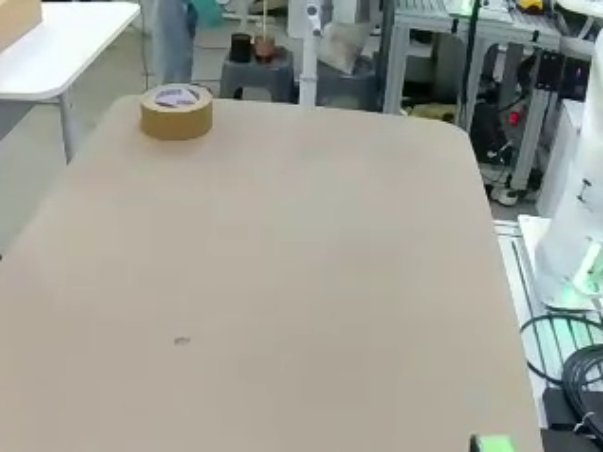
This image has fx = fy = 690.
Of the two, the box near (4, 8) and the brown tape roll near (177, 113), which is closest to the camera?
The brown tape roll
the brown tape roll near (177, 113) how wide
Approx. 0.106 meters
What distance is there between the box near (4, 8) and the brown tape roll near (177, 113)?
Approx. 0.634 meters
